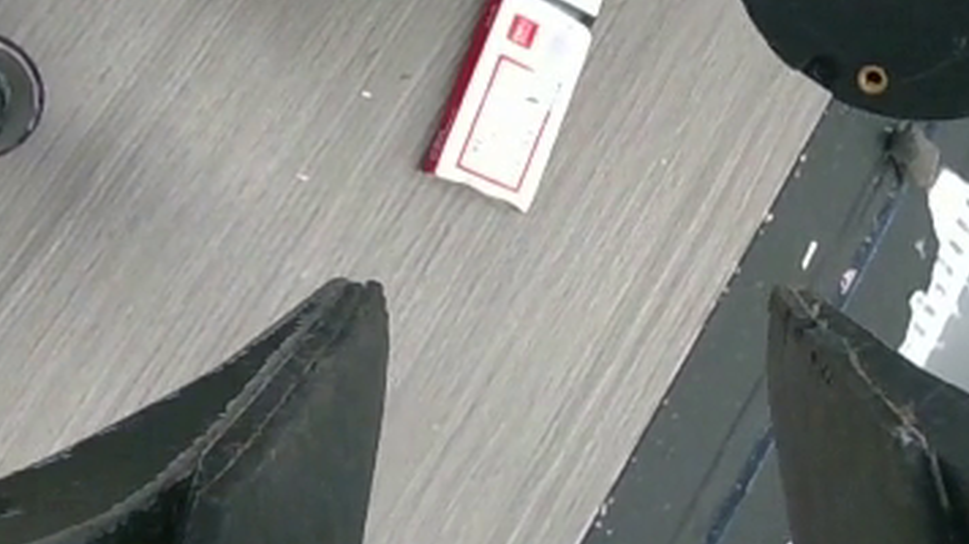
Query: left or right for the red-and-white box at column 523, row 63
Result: left
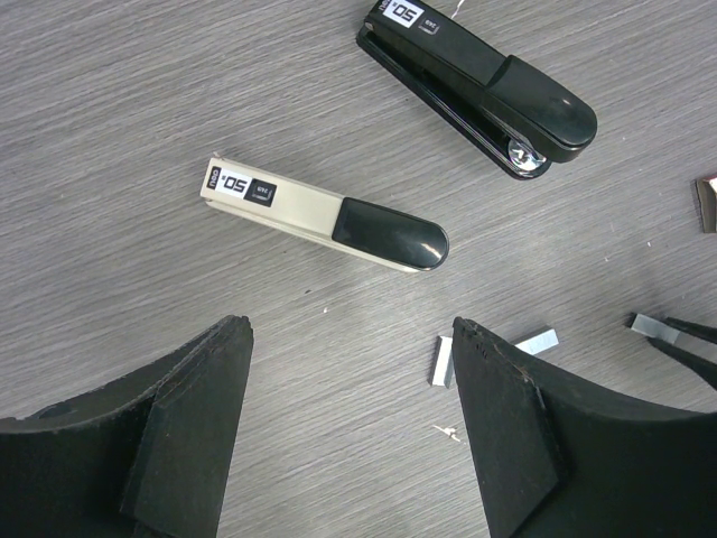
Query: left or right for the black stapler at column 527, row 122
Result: right
